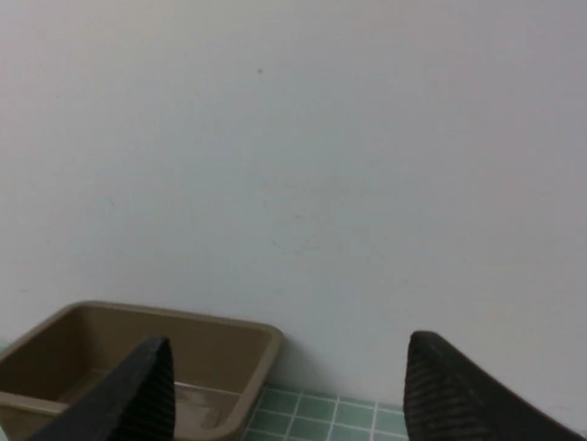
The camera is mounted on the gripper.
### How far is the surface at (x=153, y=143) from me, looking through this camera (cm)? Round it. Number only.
67

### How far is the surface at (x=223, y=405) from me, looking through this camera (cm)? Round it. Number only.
69

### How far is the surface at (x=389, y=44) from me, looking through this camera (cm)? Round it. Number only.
58

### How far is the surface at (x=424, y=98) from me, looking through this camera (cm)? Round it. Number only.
59

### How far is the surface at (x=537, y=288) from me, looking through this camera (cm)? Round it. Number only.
63

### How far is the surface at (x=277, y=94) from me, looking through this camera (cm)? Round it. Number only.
62

